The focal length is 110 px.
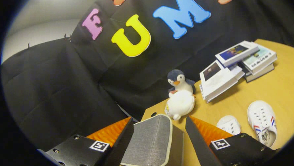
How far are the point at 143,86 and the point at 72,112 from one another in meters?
0.700

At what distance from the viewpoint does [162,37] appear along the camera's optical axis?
0.727m

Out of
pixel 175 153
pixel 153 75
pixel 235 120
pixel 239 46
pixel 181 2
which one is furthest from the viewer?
pixel 153 75

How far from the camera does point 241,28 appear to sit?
0.466m

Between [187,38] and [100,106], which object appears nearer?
[187,38]

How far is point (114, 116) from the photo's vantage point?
1.013m

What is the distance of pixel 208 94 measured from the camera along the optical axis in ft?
1.363

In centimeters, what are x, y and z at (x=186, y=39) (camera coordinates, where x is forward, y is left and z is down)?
(67.8, -27.4, -35.4)

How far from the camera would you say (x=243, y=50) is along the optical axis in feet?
1.227

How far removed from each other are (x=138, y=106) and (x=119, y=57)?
1.930ft

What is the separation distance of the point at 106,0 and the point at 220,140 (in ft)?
4.087

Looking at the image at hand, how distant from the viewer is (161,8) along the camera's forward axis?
24.18 inches

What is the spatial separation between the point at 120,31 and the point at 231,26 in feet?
2.885

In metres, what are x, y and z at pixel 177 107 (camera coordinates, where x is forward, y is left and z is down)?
(0.501, -0.145, 0.135)

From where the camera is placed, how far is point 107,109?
3.300 feet

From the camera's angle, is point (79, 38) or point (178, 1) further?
point (79, 38)

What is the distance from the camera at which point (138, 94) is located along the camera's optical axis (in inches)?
40.67
